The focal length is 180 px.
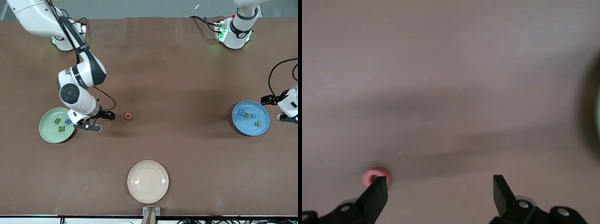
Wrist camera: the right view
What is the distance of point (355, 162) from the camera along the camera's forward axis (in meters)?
0.25

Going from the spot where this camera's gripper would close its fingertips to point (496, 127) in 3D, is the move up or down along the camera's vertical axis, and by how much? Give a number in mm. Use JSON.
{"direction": "up", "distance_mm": 41}

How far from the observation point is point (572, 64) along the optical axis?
0.20 m

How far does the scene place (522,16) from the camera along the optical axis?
0.20m

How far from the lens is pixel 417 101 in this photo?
8.90 inches

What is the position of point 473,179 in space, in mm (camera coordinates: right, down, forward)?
(28, 89, 242)

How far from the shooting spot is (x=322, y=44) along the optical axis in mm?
220

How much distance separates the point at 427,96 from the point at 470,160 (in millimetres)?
100

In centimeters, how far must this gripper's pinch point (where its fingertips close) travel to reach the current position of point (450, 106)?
9.2

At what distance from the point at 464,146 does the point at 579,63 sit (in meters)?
0.17

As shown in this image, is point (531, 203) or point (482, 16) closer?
point (531, 203)

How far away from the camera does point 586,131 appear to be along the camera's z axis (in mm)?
218

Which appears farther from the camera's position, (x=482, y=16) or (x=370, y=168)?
(x=370, y=168)

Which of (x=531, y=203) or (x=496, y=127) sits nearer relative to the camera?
(x=531, y=203)

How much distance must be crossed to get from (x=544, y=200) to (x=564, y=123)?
107 millimetres

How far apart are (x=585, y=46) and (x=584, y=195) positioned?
7.42 inches

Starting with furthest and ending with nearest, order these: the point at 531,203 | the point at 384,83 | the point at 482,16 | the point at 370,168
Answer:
the point at 370,168, the point at 384,83, the point at 482,16, the point at 531,203

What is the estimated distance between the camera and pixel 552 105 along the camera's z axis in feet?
0.70

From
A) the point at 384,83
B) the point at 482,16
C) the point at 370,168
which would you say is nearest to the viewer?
the point at 482,16

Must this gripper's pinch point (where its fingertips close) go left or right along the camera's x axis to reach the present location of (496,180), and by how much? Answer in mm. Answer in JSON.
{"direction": "right", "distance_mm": 45}

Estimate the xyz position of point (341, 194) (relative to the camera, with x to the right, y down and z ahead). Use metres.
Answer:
(-0.163, 0.120, 0.263)

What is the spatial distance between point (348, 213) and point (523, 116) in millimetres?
196

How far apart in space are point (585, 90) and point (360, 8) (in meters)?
0.28

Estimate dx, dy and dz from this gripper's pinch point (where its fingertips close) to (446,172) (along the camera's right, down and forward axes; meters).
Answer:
(0.003, 0.021, 0.080)

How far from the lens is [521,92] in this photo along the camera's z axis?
0.21 meters

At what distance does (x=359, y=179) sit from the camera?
256mm

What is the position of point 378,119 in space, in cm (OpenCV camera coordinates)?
(-9.5, 0.9, 23.5)
